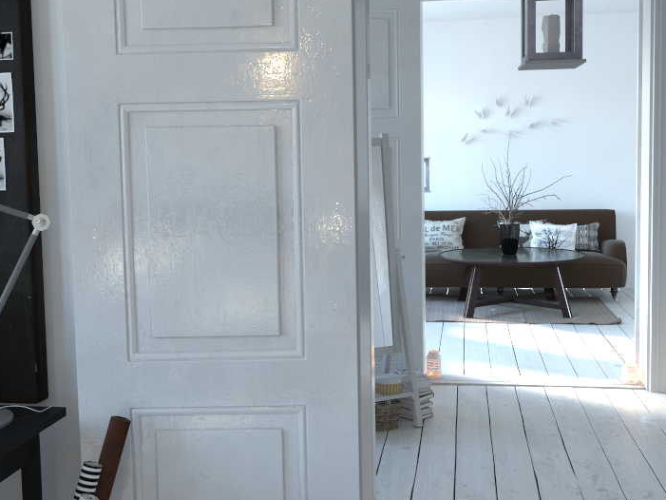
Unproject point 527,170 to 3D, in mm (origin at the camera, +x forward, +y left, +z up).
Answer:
(8779, -2026, 827)

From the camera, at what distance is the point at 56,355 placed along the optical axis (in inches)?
86.4

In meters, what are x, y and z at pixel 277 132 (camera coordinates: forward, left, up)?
(1.95, 0.13, 0.27)

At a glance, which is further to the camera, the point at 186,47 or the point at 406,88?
the point at 406,88

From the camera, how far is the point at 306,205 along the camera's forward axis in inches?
77.1

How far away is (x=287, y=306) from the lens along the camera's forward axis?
199 centimetres

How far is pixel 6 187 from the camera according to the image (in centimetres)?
211

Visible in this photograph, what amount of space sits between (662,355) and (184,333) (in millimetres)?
3653

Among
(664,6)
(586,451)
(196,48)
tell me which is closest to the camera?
(196,48)

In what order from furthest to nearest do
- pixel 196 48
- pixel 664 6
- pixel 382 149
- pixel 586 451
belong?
pixel 664 6 > pixel 382 149 > pixel 586 451 > pixel 196 48

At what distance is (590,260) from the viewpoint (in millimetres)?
7863

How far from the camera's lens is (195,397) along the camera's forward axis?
6.58 feet

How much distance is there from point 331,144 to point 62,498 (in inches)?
46.6

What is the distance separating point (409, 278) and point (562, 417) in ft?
3.82

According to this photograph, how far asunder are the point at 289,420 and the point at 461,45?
734 centimetres

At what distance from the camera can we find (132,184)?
1.96m

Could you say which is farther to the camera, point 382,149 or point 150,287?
point 382,149

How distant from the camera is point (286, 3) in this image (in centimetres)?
192

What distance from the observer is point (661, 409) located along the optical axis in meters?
4.55

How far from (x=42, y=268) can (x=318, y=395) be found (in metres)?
0.80

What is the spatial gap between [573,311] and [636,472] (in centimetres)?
394

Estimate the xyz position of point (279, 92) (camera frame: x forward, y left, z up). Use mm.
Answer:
(1931, 123, 362)
